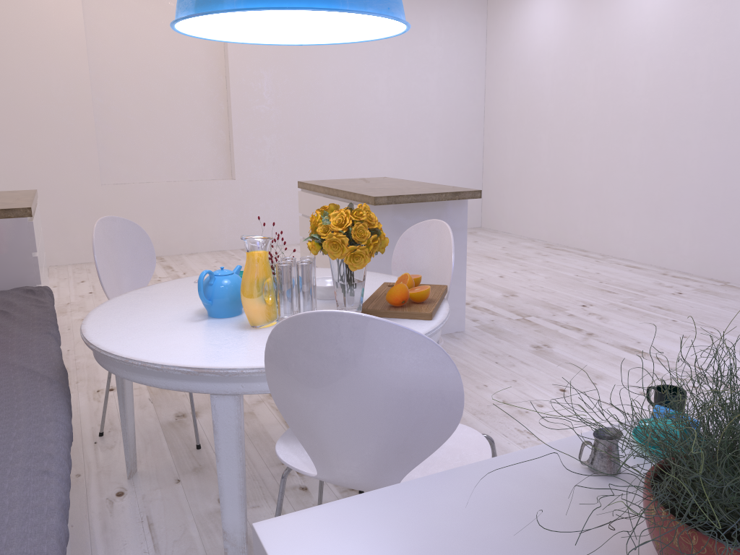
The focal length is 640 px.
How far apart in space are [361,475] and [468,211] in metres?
6.51

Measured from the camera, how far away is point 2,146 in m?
5.43

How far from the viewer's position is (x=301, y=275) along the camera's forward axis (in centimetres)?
179

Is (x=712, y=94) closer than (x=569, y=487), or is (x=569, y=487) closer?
(x=569, y=487)

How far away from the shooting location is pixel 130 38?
5.81 meters

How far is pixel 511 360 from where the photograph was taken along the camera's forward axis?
3319 millimetres

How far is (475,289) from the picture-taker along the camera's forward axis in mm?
4775

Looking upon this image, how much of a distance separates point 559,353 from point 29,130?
475 cm

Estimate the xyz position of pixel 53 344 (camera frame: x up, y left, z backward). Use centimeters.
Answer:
(-23, 107, -218)

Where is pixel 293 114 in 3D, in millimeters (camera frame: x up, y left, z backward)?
(1642, 775, -6457)

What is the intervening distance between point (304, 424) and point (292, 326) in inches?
8.8

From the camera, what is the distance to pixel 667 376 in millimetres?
3085

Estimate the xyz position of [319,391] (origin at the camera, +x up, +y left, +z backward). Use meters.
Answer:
(-0.23, 0.10, -1.29)

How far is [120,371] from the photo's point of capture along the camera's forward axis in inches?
65.6

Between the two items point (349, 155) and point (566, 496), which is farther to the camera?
point (349, 155)

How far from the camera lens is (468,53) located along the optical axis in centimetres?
718

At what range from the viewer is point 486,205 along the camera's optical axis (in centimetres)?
758

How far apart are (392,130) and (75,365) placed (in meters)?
4.54

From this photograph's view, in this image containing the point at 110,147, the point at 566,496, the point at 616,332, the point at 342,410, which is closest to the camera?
the point at 566,496

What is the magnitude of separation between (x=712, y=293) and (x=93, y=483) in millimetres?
4179

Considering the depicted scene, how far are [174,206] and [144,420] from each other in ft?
12.5

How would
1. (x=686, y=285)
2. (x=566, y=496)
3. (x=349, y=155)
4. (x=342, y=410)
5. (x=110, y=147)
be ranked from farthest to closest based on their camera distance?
(x=349, y=155), (x=110, y=147), (x=686, y=285), (x=342, y=410), (x=566, y=496)
